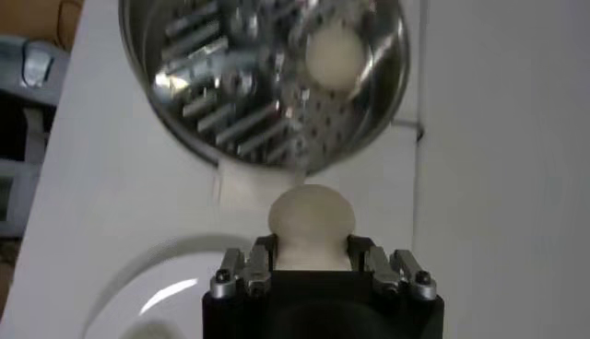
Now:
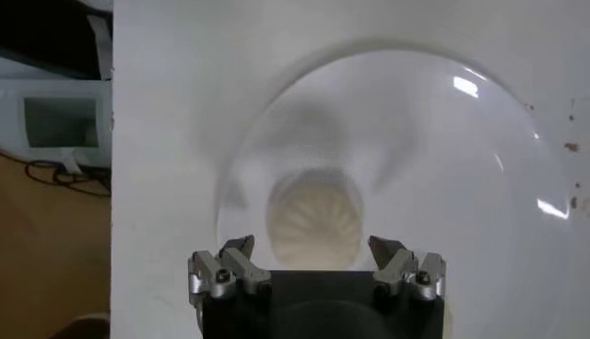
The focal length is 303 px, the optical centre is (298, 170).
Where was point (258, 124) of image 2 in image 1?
[118, 295]
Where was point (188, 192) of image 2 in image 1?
[60, 333]
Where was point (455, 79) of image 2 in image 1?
hidden
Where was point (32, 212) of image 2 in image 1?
out of view
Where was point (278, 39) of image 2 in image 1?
[147, 233]
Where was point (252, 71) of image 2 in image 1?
[125, 253]
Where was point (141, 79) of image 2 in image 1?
[44, 252]
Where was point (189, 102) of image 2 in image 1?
[76, 270]
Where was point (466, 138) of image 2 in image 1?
hidden
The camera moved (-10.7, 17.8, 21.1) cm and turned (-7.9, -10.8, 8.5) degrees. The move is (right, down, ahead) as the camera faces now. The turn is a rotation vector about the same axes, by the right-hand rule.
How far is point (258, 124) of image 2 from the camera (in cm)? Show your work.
Match in image 1: (118, 295)
Lens distortion: small
With the camera's turn undone = (118, 295) rotated by (7.9, 10.8, -8.5) degrees = (209, 259)
Parallax in y = 259 - 124 = 135 px
Pixels from centre = 259 - 170 = 89 px
Depth = (focal length * move down - pixels from centre * move ahead) / parallax = (303 * 17.8 - 89 * 21.1) / 135 = (5393.4 - 1877.9) / 135 = 3515.5 / 135 = 26.0 cm
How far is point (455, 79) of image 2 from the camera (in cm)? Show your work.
Match in image 1: hidden, so can't triangulate
Depth ~ 27.7 cm
